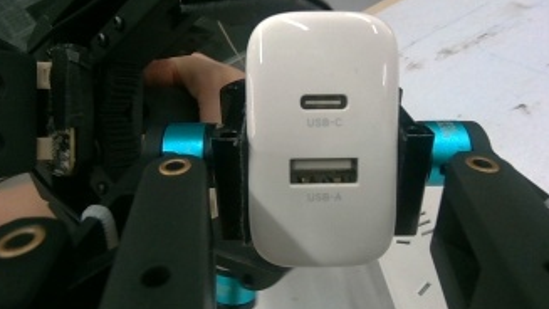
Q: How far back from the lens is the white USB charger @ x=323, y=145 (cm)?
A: 8.7 cm.
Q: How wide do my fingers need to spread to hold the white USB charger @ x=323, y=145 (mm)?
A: 35 mm, roughly.
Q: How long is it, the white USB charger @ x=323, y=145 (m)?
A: Roughly 0.061 m.
